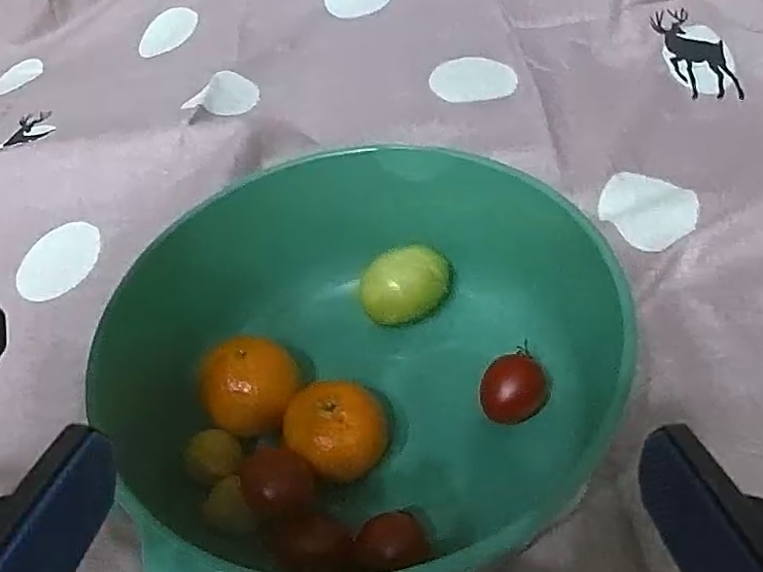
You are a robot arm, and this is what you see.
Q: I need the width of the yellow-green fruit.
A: 4.6 centimeters.
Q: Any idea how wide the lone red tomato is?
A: 3.2 centimeters.
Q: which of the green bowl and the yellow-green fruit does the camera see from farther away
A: The yellow-green fruit.
